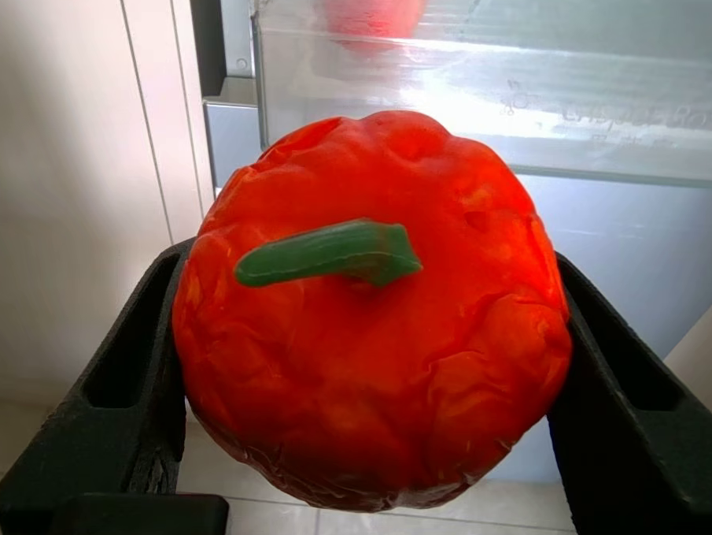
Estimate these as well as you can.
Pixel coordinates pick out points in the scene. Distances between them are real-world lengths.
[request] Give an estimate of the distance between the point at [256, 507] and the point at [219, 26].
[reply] 83.6 cm
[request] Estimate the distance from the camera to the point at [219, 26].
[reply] 51.9 cm
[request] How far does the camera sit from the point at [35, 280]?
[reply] 77.4 cm
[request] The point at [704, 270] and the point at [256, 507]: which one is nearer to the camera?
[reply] the point at [704, 270]
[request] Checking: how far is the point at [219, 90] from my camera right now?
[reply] 55.9 cm
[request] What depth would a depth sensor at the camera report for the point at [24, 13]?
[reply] 50.4 cm
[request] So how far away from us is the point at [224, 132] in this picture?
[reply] 50.9 cm
